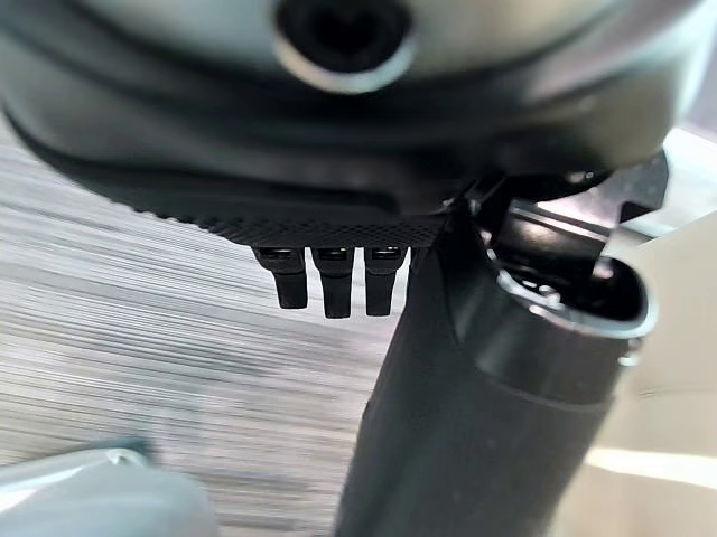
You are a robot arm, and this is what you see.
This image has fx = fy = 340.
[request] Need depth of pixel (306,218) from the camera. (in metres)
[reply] 0.066 metres.
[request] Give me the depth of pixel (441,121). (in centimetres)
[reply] 4.8 centimetres.
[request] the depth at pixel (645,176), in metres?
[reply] 0.061 metres.
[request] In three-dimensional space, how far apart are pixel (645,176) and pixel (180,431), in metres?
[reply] 0.627 metres.
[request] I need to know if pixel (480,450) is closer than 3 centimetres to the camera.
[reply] No.
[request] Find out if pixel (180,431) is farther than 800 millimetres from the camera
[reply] No.
